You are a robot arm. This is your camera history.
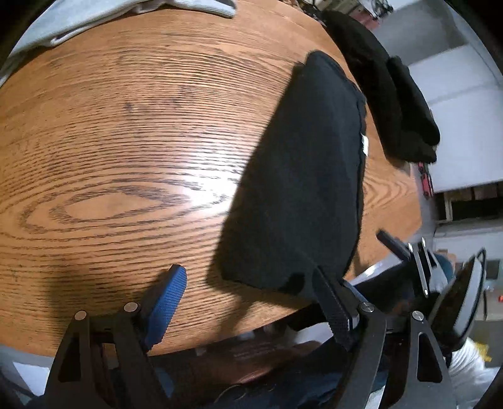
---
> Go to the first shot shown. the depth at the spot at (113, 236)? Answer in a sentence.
It's 13.0 cm away.
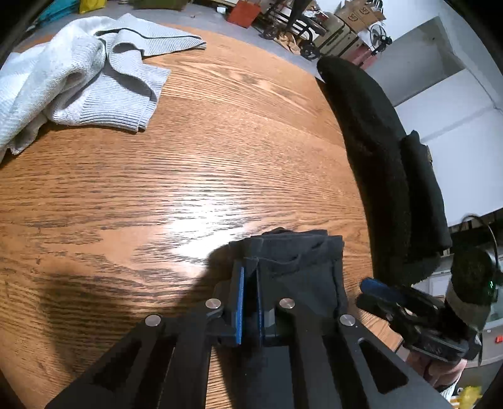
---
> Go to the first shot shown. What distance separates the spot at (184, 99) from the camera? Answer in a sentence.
It's 16.9 cm away.
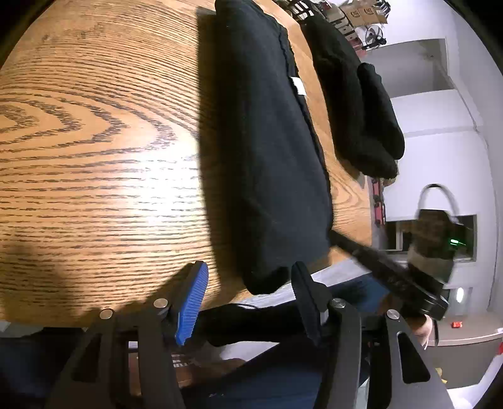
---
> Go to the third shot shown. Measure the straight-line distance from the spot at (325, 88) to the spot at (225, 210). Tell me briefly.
Roughly 37.7 cm in a straight line.
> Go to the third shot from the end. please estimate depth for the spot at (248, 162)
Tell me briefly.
Approximately 19.7 cm.
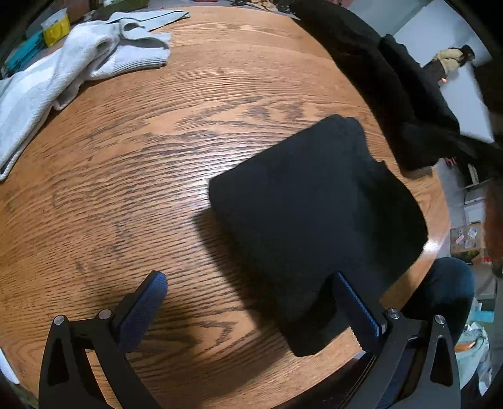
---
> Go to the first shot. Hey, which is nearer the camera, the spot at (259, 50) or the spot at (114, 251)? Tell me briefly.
Should be the spot at (114, 251).
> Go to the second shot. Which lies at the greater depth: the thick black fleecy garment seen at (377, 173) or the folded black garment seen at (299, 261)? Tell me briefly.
Looks like the thick black fleecy garment.
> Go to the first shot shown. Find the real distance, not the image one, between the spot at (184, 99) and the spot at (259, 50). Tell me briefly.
Close to 18.0 cm.
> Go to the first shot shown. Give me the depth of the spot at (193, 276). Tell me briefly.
Around 15.9 cm.
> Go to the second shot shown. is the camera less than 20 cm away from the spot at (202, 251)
yes
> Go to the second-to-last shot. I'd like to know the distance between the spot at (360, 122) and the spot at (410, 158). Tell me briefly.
Approximately 316.5 cm.
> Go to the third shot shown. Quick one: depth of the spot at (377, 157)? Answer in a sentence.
It's 30.5 cm away.
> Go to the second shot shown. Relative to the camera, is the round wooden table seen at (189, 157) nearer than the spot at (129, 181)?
no
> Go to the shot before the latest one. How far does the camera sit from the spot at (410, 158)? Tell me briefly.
Looks like 223.3 cm.
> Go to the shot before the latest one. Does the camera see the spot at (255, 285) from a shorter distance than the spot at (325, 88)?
yes
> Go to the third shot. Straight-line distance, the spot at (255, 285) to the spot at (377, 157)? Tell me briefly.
Close to 34.2 cm.
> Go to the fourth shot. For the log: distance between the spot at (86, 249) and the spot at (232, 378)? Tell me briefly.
About 18.1 cm apart.
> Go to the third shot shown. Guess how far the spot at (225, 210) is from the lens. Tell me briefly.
Around 13.2 cm.
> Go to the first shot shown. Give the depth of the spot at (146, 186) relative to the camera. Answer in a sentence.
It's 14.8 cm away.
